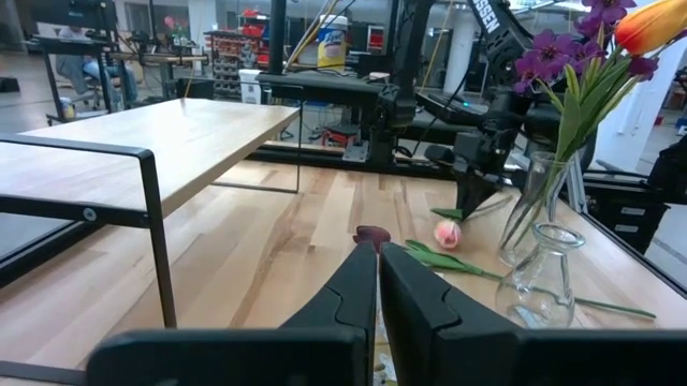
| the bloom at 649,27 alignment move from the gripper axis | 218mm to the right, 87mm up. |
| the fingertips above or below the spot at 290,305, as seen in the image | Above. |
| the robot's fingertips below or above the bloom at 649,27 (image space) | Below. |
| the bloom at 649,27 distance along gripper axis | 192mm. |
